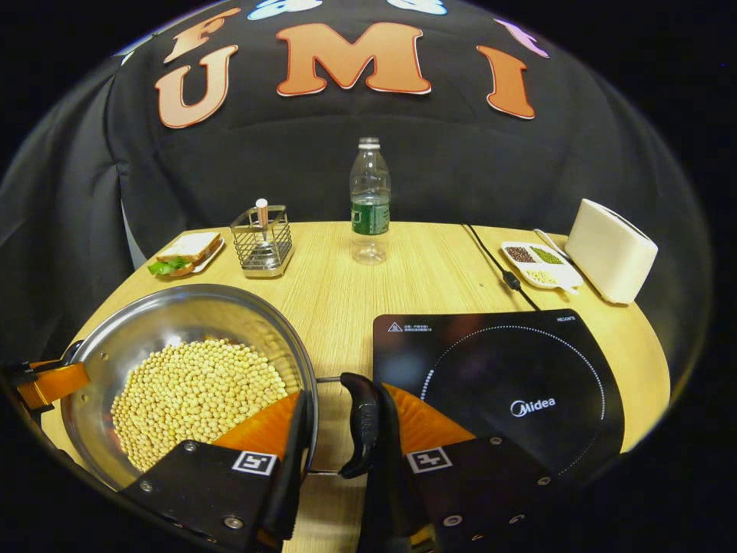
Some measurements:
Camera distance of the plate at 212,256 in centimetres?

48.8

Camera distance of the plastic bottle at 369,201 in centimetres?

37.6

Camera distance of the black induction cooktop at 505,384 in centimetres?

16.9

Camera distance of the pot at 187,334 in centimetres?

24.2

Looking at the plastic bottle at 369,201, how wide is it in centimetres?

6.4

